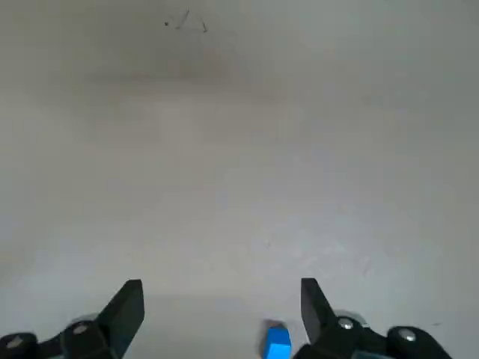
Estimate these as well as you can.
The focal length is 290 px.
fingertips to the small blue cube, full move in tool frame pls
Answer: The move is 0.043 metres right, 0.106 metres down and 0.097 metres forward.
